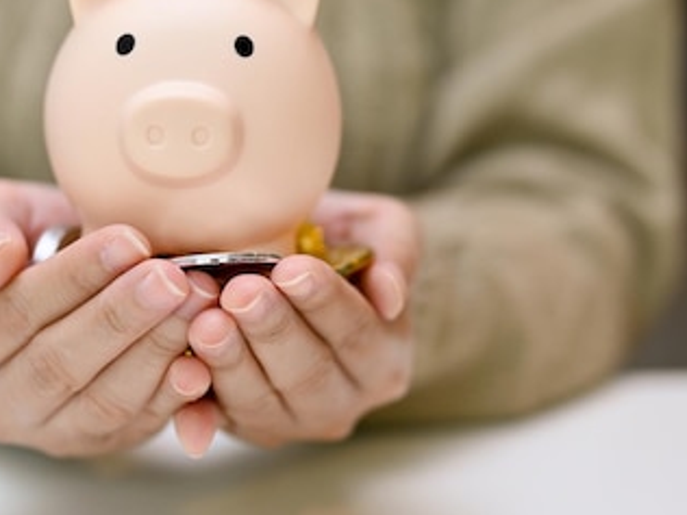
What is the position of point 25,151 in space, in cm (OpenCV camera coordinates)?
(-11, -4, 46)

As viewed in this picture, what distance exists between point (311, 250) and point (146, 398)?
6 centimetres

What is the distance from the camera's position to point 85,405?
1.28 ft

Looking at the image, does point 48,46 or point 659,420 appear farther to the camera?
point 659,420

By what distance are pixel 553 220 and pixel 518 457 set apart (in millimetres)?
111

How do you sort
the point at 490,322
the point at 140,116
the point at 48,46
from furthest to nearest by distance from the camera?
1. the point at 490,322
2. the point at 48,46
3. the point at 140,116

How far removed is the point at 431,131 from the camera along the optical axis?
24.2 inches

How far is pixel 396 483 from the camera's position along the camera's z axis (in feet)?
1.60

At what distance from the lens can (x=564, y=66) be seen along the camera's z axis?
61 centimetres

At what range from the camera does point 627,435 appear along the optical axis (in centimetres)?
53

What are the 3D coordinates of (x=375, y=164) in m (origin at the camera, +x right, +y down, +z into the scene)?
(0.01, -0.04, 0.55)

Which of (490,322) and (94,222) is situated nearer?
(94,222)

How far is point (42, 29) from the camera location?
0.47 metres

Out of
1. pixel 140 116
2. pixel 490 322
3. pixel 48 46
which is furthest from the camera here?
pixel 490 322

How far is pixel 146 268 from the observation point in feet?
1.12

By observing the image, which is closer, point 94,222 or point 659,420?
point 94,222

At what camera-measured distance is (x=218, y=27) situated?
0.35 metres

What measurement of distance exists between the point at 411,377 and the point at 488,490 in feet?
0.16

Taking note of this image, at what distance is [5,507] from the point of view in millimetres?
456

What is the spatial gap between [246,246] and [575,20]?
0.96 feet

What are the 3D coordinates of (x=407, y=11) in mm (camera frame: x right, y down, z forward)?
(28, -108, 610)

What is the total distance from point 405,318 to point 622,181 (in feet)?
0.72

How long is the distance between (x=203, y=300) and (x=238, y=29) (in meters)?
0.07
